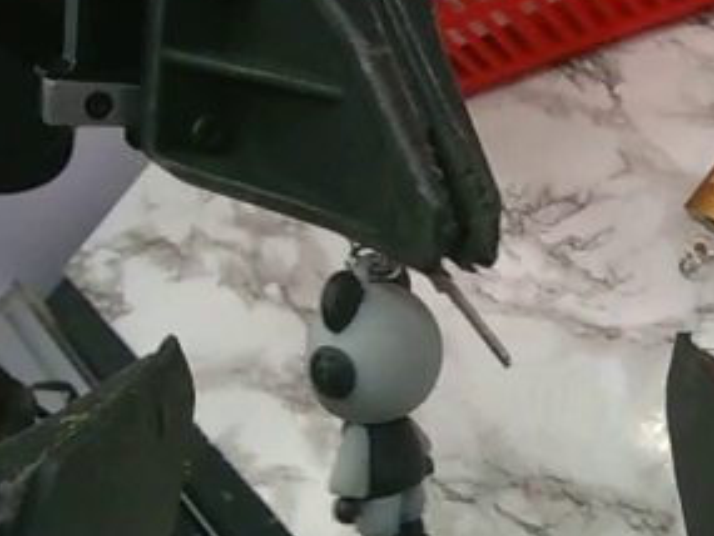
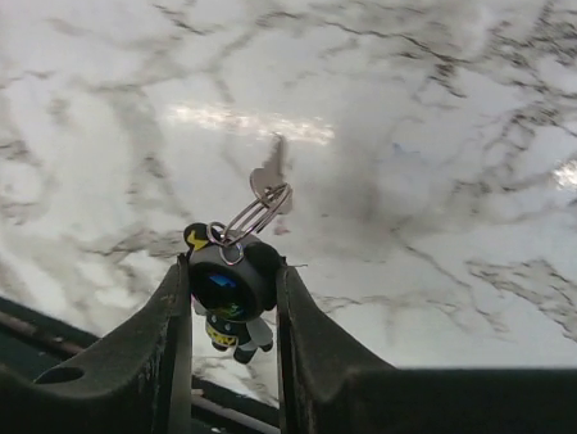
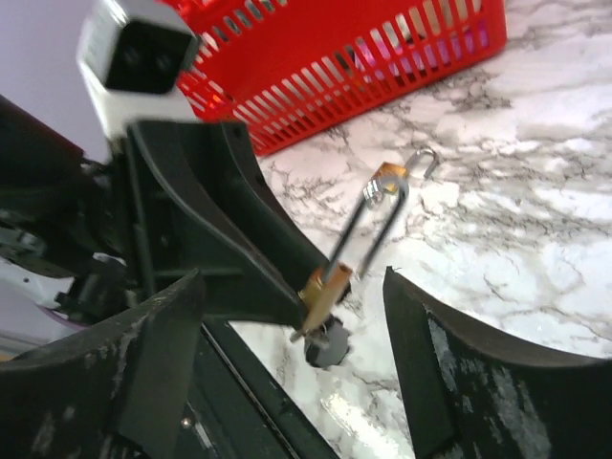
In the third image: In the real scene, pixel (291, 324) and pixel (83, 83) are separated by 68.2cm, point to point.
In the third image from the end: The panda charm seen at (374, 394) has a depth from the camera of 17.8cm.
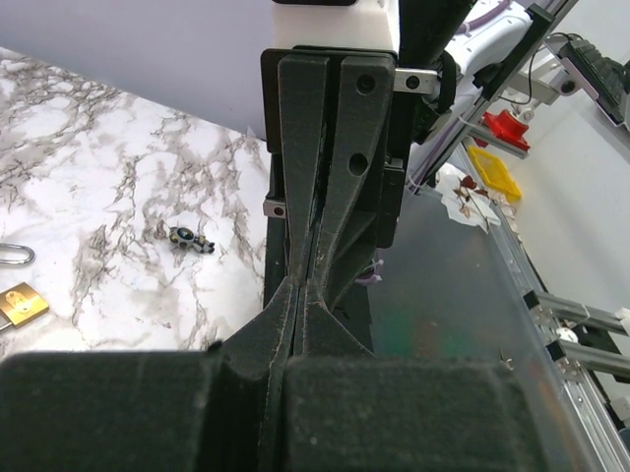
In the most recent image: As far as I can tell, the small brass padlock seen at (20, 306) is 35.8cm from the camera.
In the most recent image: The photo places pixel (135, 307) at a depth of 41.8cm.
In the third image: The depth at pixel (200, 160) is 20.6cm.
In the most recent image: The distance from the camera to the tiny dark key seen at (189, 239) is 48.6cm.
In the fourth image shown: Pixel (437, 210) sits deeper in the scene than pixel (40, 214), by 41.0cm.
